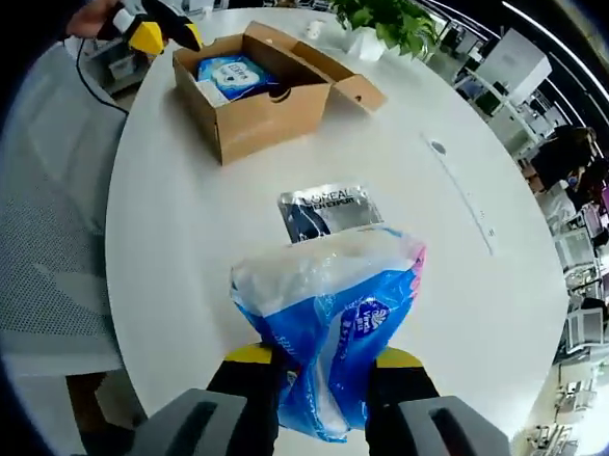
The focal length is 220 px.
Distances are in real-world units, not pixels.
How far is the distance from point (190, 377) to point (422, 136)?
54.5 cm

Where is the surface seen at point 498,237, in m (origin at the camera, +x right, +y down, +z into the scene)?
(0.390, 0.012, 0.317)

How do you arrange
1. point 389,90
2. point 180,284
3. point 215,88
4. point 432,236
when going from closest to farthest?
point 180,284
point 215,88
point 432,236
point 389,90

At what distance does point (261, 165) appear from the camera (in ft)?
0.882

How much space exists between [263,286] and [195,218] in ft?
0.578

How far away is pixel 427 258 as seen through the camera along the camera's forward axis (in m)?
0.257

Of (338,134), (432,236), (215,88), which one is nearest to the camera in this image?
(215,88)

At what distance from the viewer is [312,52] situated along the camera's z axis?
389 mm

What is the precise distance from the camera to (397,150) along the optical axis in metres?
0.342

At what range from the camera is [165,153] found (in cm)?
25.5

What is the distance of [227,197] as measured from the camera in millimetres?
241

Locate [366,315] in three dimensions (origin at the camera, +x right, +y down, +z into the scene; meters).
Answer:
(0.022, 0.031, 0.072)

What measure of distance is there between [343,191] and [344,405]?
236 millimetres

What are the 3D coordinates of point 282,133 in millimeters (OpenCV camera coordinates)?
(-32, -128, 277)

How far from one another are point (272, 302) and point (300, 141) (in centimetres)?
26.9

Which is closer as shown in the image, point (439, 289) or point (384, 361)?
point (384, 361)

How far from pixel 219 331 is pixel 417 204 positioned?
30.4 centimetres

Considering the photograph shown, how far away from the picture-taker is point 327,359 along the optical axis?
7.3 cm

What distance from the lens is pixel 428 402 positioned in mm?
45

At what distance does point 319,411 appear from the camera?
7.1 centimetres

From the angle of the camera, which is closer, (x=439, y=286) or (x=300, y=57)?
(x=439, y=286)

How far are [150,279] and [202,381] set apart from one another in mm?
114

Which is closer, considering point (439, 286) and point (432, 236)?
point (439, 286)
